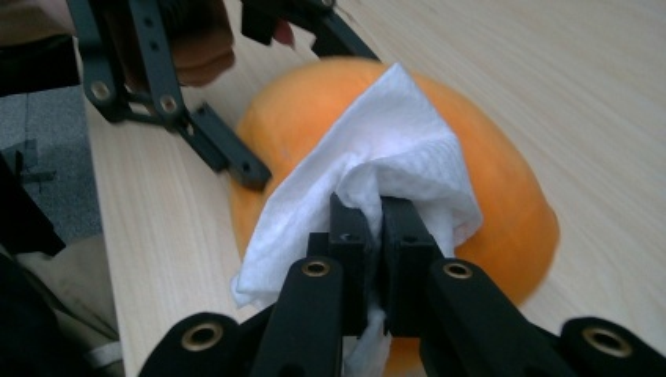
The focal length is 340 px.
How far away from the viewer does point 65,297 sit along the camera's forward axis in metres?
0.278

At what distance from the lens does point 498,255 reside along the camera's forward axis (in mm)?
112

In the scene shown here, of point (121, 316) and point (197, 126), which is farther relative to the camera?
point (121, 316)

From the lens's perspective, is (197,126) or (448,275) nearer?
(448,275)

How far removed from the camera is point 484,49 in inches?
12.27

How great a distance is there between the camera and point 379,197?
90 millimetres

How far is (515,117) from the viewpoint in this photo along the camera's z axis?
0.852 feet

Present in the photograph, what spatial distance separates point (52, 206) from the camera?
3.538 feet

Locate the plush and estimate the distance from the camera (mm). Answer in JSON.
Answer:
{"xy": [489, 195], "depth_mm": 111}

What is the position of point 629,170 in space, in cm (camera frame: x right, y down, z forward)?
(19.8, -1.2, 22.6)

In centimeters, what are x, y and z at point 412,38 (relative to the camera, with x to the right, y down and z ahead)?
(7.7, -14.4, 32.7)

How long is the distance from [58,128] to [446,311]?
1.634m

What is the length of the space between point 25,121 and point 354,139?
1719 millimetres

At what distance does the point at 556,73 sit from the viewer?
288mm

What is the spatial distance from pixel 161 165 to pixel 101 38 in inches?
5.32

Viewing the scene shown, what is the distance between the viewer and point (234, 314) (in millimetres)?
184

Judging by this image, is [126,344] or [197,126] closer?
[197,126]

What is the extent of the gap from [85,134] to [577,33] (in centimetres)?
148.1

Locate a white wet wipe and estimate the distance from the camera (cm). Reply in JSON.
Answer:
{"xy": [369, 176], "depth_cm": 8.8}
